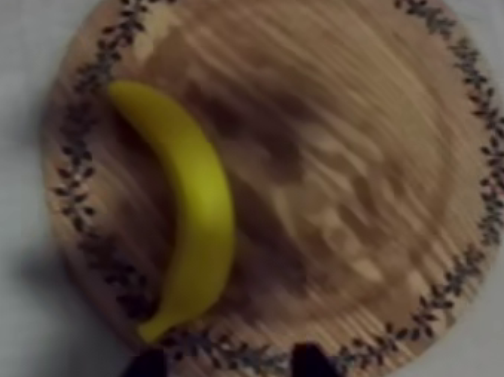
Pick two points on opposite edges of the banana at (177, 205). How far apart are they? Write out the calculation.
Actual size ≈ 12.5 cm
Edge pixels: (164, 94), (191, 319)
Apparent size = √((191 − 164)² + (319 − 94)²) = 227 px
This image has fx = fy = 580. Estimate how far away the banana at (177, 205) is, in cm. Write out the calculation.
Distance from the camera = focal length × actual size / apparent size = 580 × 12.5 / 227 = 31.9 cm
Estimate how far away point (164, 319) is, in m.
0.310
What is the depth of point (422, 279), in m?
0.356
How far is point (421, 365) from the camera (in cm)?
36.4
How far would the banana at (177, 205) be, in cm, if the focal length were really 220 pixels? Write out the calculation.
Distance from the camera = focal length × actual size / apparent size = 220 × 12.5 / 227 = 12.1 cm
